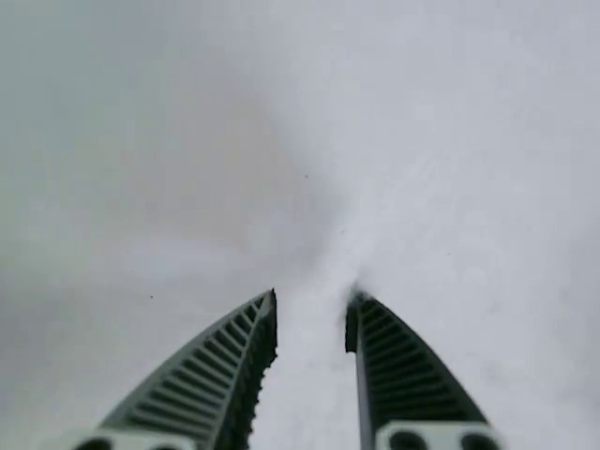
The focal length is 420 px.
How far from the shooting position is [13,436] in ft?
0.451

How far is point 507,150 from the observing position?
15.3 cm

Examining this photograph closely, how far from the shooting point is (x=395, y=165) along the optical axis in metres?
0.149

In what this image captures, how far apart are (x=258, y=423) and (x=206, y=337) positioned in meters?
0.060

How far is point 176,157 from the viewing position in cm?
14.1

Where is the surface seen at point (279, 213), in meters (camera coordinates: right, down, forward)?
(-0.007, -0.005, 0.145)

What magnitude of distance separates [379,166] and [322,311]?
55 mm

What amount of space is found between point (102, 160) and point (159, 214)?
2.5cm

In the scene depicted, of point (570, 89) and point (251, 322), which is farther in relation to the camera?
point (570, 89)

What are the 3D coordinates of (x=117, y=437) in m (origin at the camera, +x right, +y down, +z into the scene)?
(-0.031, 0.036, 0.073)

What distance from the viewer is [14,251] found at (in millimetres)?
136

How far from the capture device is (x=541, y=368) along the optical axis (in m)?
0.158

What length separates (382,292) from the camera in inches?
5.91

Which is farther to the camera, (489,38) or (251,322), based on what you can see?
(489,38)

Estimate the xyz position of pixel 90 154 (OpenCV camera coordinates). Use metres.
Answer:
(-0.068, -0.023, 0.138)

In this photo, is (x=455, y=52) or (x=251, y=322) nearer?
(x=251, y=322)

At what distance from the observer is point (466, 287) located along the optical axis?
154mm

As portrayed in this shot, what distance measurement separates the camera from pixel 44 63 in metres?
0.135

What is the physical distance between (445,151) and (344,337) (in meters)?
0.075

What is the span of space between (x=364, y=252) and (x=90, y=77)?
0.352 ft

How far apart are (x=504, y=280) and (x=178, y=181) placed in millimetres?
121
